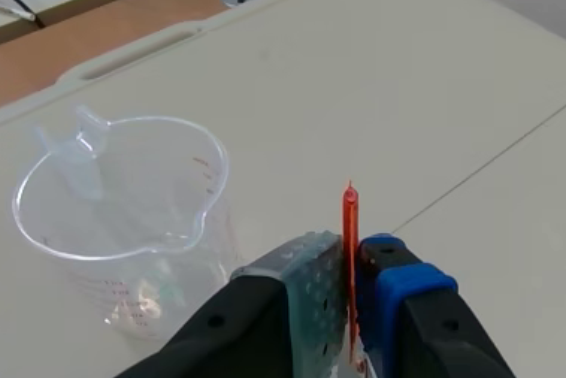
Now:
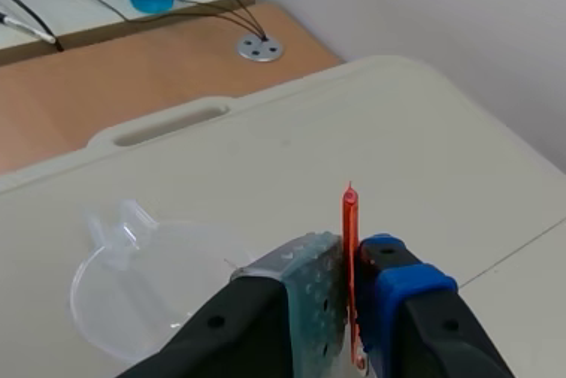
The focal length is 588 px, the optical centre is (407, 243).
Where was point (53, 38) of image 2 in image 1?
[32, 15]
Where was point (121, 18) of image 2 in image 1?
out of view
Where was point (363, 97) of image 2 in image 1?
[345, 0]
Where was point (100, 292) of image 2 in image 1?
[55, 204]
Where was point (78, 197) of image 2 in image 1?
[46, 135]
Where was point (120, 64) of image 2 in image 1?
[103, 32]
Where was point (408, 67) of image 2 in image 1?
out of view
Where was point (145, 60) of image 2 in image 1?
[129, 24]
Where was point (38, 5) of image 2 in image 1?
out of view
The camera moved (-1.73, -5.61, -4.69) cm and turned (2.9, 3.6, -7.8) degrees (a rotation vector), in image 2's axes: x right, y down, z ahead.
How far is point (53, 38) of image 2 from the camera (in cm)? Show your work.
In image 1: (32, 15)
Lens distortion: too large to triangulate
Estimated depth ≈ 86.6 cm
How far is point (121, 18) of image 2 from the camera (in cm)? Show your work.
In image 1: out of view, so can't triangulate
Estimated depth ≈ 92.5 cm
